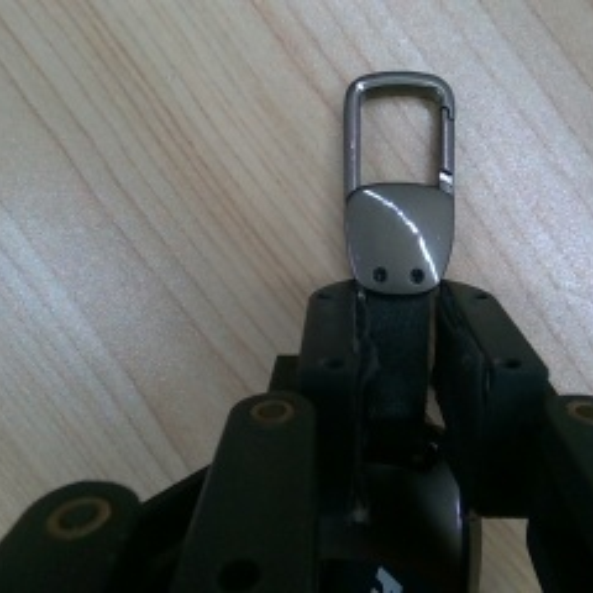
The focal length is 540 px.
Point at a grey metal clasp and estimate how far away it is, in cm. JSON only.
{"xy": [399, 213], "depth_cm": 8.5}
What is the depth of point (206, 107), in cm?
10.8
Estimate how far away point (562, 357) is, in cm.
11.0
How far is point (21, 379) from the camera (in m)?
0.113
